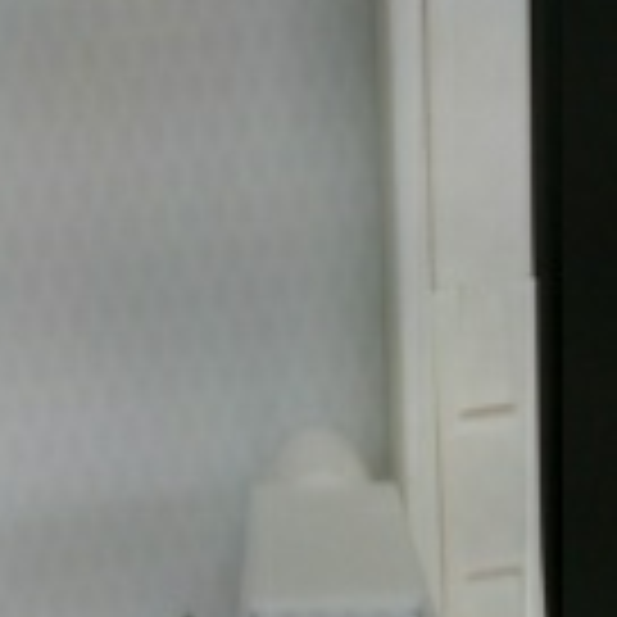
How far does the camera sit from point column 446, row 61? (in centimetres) Somewhere near 14.2 centimetres.
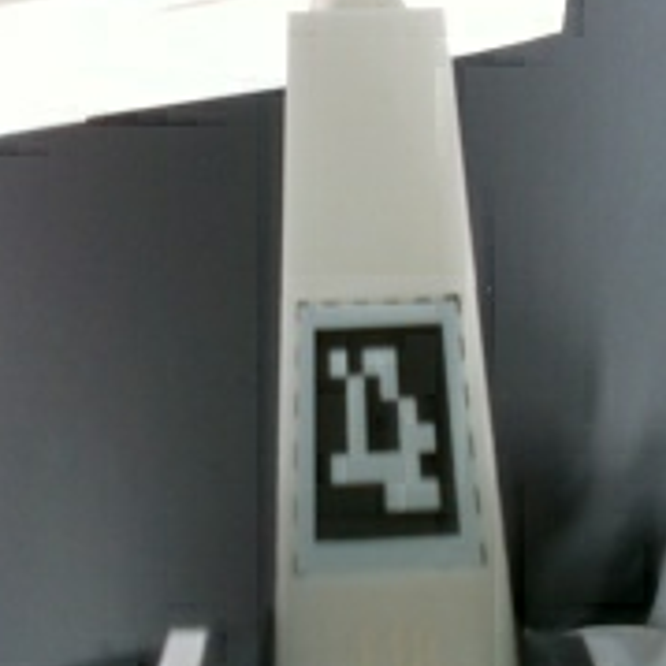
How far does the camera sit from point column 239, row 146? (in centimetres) Somewhere near 26.1 centimetres.
